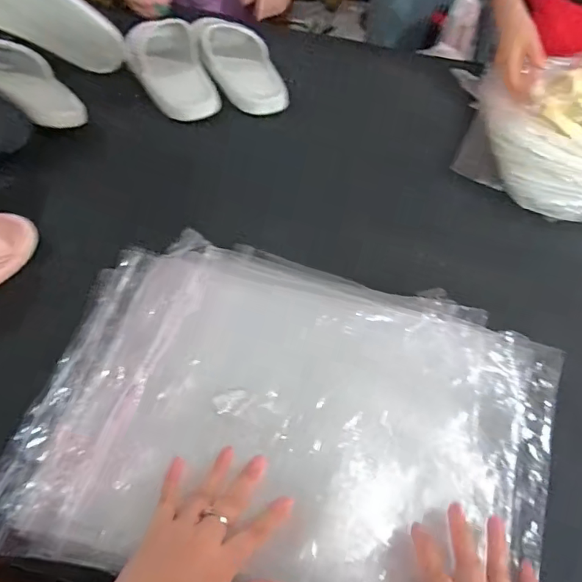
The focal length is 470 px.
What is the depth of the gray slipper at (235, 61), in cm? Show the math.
Edges: (215, 18), (264, 117)
Physical size across the line of sight: about 19.0 cm
Apparent size = sqrt((264 - 215)^2 + (117 - 18)^2) = 110 px
Depth = focal length * physical size / apparent size = 470 * 19.0 / 110 = 81.2 cm
